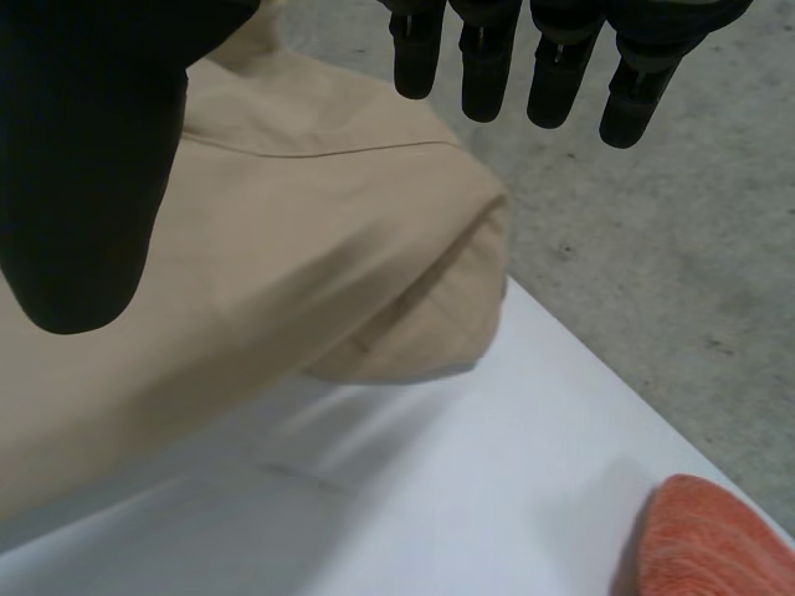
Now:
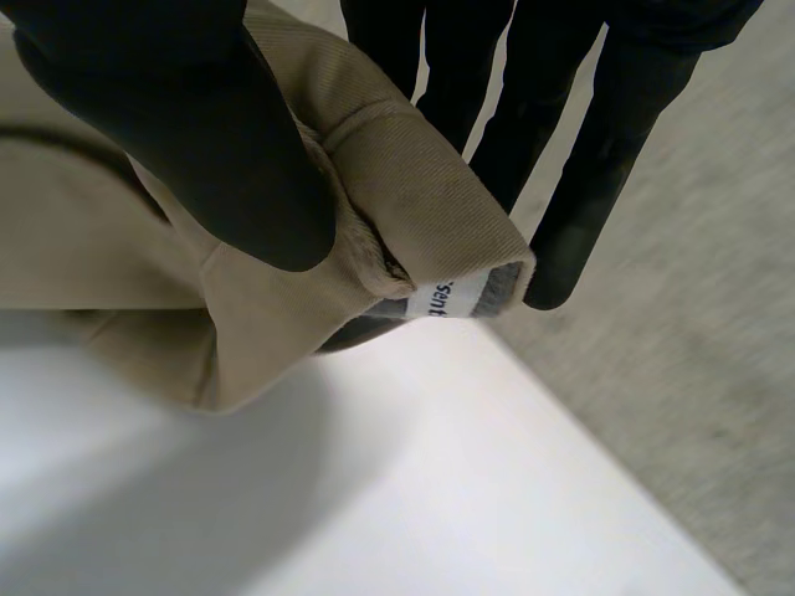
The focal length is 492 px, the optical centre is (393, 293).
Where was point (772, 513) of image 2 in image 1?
[763, 412]
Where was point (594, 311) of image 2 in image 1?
[595, 241]
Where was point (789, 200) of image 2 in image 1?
[765, 124]
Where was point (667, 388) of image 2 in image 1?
[665, 306]
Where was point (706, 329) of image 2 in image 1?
[696, 249]
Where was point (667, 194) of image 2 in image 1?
[656, 128]
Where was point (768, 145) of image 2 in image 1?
[744, 76]
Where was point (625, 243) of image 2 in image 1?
[620, 177]
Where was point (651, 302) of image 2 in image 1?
[646, 228]
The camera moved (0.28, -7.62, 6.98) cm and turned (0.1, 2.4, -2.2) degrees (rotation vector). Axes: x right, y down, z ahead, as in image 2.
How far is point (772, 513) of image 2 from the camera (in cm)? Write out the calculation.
Same point in image 1: (763, 412)
Lens distortion: small
Corrected for the turn = (763, 412) rotated by (-0.1, -2.4, 2.2) degrees = (727, 423)
Parallax in y = 423 − 513 = -90 px
Pixels from centre = 423 − 293 = 130 px
Depth = (focal length × move down − pixels from centre × move ahead) / parallax = (492 × (-7.62) − 130 × 6.98) / (-90) = (-3749.04 − 907.4) / (-90) = -4656.44 / (-90) = 51.7 cm
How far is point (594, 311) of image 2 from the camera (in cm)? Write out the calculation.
Same point in image 1: (595, 241)
Lens distortion: small
Corrected for the turn = (595, 241) rotated by (-0.1, -2.4, 2.2) degrees = (573, 250)
Parallax in y = 250 − 311 = -61 px
Pixels from centre = 250 − 293 = -43 px
Depth = (focal length × move down − pixels from centre × move ahead) / parallax = (492 × (-7.62) − (-43) × 6.98) / (-61) = (-3749.04 − (-300.14)) / (-61) = -3448.9 / (-61) = 56.5 cm
